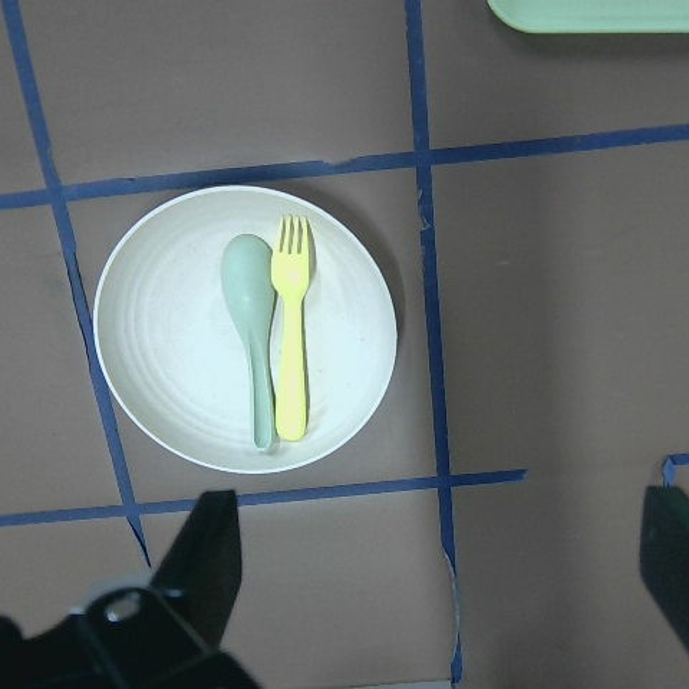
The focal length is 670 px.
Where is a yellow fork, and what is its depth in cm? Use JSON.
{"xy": [290, 257], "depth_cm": 43.1}
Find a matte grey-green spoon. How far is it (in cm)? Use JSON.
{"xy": [250, 293], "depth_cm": 43.9}
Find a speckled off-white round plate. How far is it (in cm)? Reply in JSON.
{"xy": [167, 338], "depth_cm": 46.3}
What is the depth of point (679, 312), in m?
0.467
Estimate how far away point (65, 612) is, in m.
0.533
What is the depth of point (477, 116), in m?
0.424
